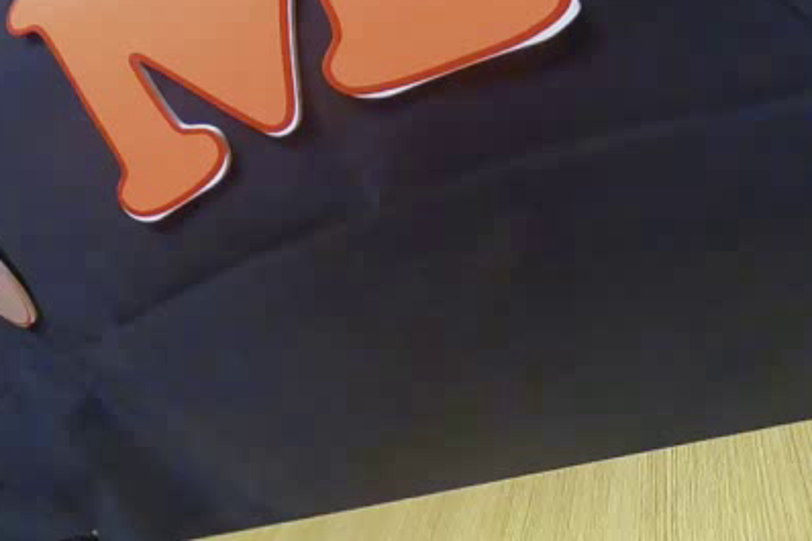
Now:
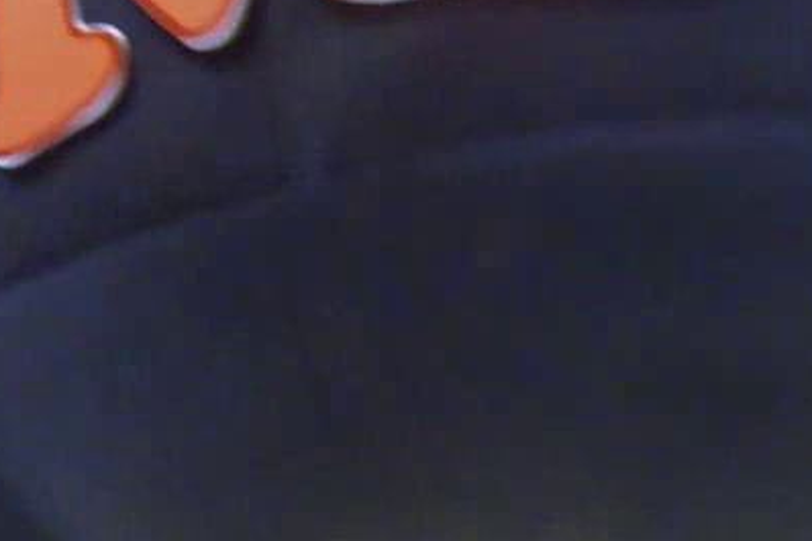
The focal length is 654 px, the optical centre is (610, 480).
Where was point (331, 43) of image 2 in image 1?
[361, 123]
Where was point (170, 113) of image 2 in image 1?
[267, 176]
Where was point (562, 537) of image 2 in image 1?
[590, 422]
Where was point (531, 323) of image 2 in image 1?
[532, 276]
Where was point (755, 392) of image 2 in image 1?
[692, 300]
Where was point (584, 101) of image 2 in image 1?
[526, 138]
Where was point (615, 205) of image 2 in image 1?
[563, 197]
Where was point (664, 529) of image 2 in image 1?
[661, 407]
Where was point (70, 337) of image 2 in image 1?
[215, 331]
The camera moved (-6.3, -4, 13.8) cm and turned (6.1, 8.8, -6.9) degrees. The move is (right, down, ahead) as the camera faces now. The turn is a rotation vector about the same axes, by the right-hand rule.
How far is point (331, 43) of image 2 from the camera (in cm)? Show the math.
In image 1: (361, 123)
Lens distortion: too large to triangulate
Estimated depth ≈ 16.7 cm
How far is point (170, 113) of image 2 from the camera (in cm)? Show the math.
In image 1: (267, 176)
Lens distortion: too large to triangulate
Estimated depth ≈ 17.8 cm
